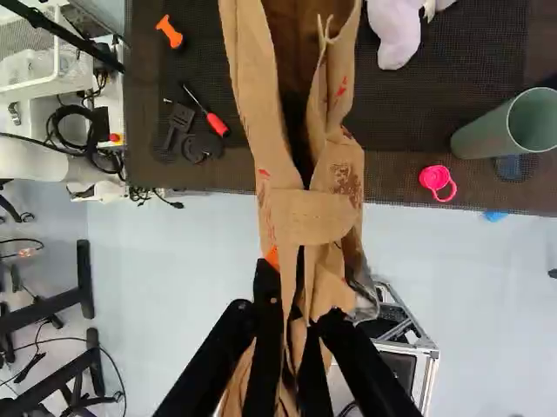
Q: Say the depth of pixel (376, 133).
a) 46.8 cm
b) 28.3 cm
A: a
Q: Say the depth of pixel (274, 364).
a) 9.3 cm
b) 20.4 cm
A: a
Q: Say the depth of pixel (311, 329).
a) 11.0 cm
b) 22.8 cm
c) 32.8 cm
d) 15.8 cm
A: a
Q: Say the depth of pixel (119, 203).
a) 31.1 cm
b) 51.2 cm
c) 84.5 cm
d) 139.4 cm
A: d
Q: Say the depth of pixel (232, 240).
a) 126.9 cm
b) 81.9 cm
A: a
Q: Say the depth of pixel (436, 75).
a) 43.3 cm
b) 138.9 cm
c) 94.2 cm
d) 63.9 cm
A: a
